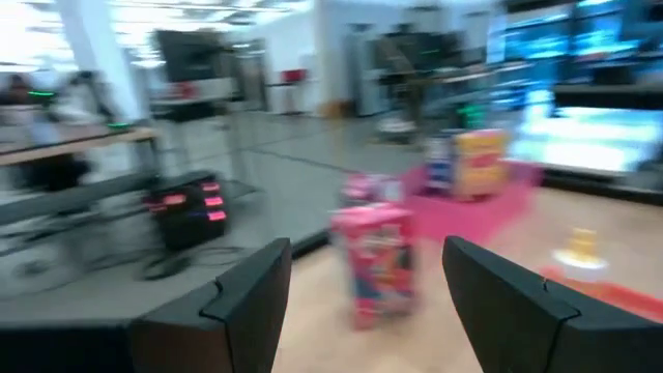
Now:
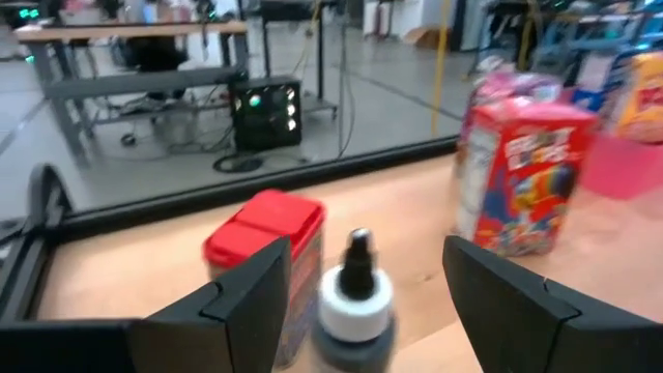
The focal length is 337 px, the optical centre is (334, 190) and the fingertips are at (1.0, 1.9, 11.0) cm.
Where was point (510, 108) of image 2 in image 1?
[351, 218]
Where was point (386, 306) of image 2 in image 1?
out of view
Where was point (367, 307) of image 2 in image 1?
out of view
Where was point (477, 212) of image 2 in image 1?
[354, 295]
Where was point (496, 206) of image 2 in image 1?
[363, 288]
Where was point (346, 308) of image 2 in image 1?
out of view
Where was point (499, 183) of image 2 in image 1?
[361, 271]
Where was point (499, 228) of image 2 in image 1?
[372, 303]
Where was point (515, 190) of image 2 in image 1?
[373, 273]
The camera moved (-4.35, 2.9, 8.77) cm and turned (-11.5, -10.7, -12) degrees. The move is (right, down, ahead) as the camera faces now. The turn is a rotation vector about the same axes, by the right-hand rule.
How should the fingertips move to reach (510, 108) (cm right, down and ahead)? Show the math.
In image 1: (351, 218)
Lens distortion: small
With the camera's turn undone = (351, 218) rotated by (11.5, 10.7, 12) degrees = (416, 160)
Parallax in x = 416 - 510 = -94 px
Pixels from centre = 416 - 334 = 82 px
Depth = (focal length × move right - pixels from centre × move ahead) / parallax = (337 × (-4.35) - 82 × 8.77) / (-94) = (-1465.95 - 719.14) / (-94) = -2185.09 / (-94) = 23.2 cm
Right of the camera = (x - centre x) × depth / focal length = (510 - 334) × 23.2 / 337 = 12.1 cm
Down from the camera = (y - centre y) × depth / focal length = (108 - 190) × 23.2 / 337 = -5.6 cm
From the fingertips = (right, down, depth) - fingertips = (12.1, -5.6, 23.2) - (1.0, 1.9, 11.0) = (11.1, -7.5, 12.2) cm
Between the fingers? no
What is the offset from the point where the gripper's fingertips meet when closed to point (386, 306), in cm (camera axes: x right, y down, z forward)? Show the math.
In image 1: out of view, so can't triangulate
Depth ≈ 12.8 cm
Right of the camera = (x - centre x) × depth / focal length = (386 - 334) × 12.8 / 337 = 2.0 cm
Down from the camera = (y - centre y) × depth / focal length = (306 - 190) × 12.8 / 337 = 4.4 cm
From the fingertips = (right, down, depth) - fingertips = (2.0, 4.4, 12.8) - (1.0, 1.9, 11.0) = (1.0, 2.5, 1.8) cm
Between the fingers? no
